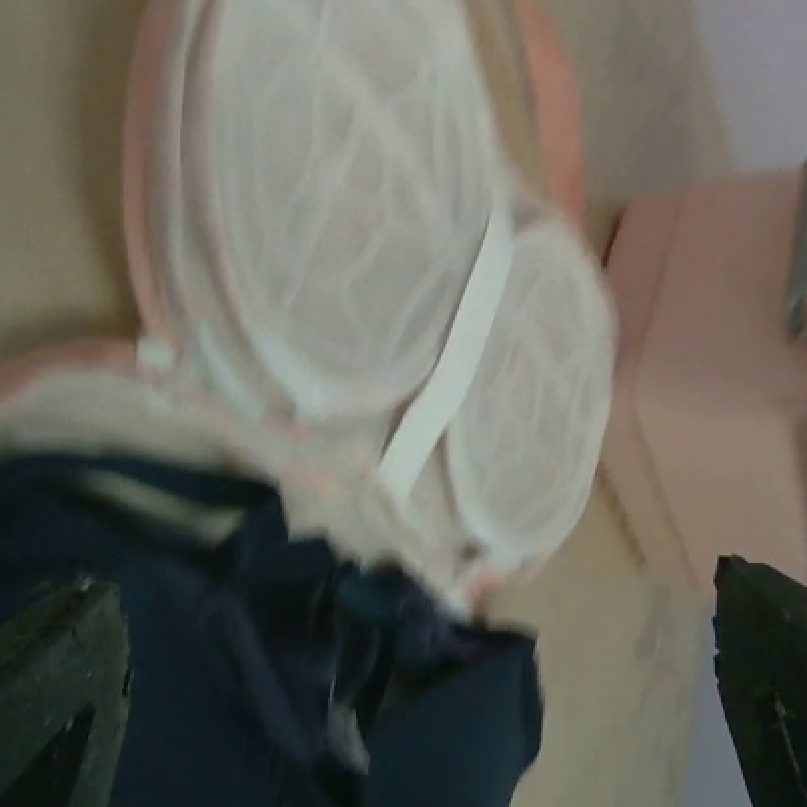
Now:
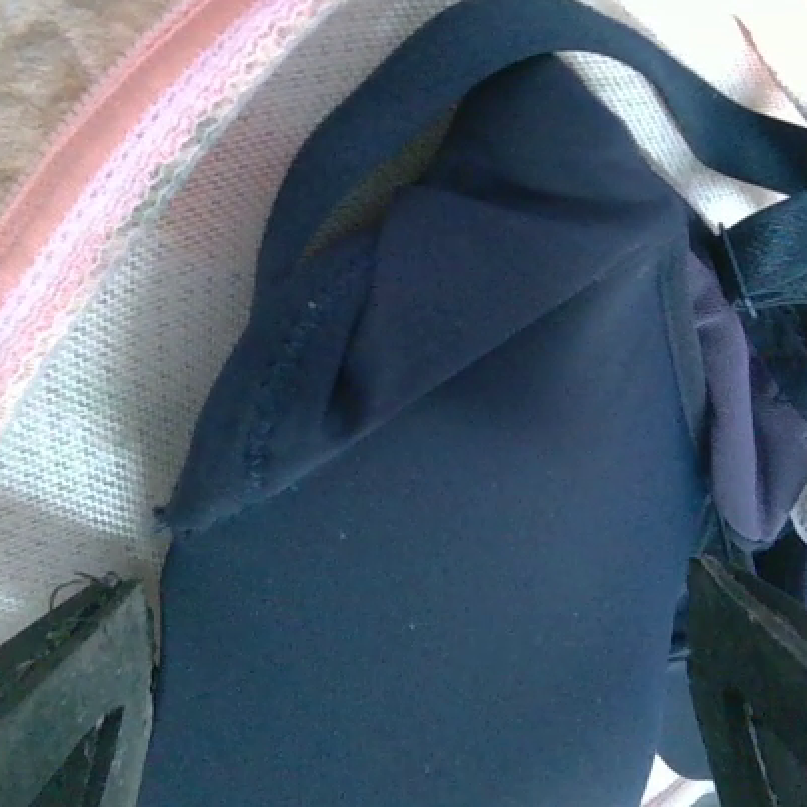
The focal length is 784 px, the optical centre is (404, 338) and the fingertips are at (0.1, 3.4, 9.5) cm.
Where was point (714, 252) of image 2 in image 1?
[205, 562]
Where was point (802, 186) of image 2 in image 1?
[255, 510]
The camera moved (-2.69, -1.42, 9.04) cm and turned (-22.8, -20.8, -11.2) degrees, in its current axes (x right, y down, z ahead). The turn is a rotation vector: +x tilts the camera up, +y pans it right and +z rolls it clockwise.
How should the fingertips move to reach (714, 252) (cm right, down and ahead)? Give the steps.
Same point in image 1: (205, 562)
Lens distortion: small
Corrected for the turn = (205, 562) rotated by (22.8, 20.8, 11.2) degrees = (490, 228)
Shift in x = 490 − 714 = -224 px
Pixels from centre = 490 − 404 = 86 px
Depth = (focal length × move right − pixels from centre × move ahead) ÷ shift = (784 × (-2.69) − 86 × 9.04) ÷ (-224) = (-2108.96 − 777.44) ÷ (-224) = -2886.4 ÷ (-224) = 12.9 cm
Right of the camera = (x − centre x) × depth ÷ focal length = (714 − 404) × 12.9 ÷ 784 = 5.1 cm
Down from the camera = (y − centre y) × depth ÷ focal length = (252 − 338) × 12.9 ÷ 784 = -1.4 cm
From the fingertips = (right, down, depth) − fingertips = (5.1, -1.4, 12.9) − (0.1, 3.4, 9.5) = (5.0, -4.8, 3.4) cm
Between the fingers? no
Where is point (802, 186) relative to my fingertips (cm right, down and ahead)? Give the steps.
Same point in image 1: (255, 510)
Lens distortion: small
Corrected for the turn = (255, 510) rotated by (22.8, 20.8, 11.2) degrees = (546, 188)
Shift in x = 546 − 802 = -256 px
Pixels from centre = 546 − 404 = 142 px
Depth = (focal length × move right − pixels from centre × move ahead) ÷ shift = (784 × (-2.69) − 142 × 9.04) ÷ (-256) = (-2108.96 − 1283.68) ÷ (-256) = -3392.64 ÷ (-256) = 13.3 cm
Right of the camera = (x − centre x) × depth ÷ focal length = (802 − 404) × 13.3 ÷ 784 = 6.8 cm
Down from the camera = (y − centre y) × depth ÷ focal length = (186 − 338) × 13.3 ÷ 784 = -2.6 cm
From the fingertips = (right, down, depth) − fingertips = (6.8, -2.6, 13.3) − (0.1, 3.4, 9.5) = (6.7, -6.0, 3.8) cm
Between the fingers? no
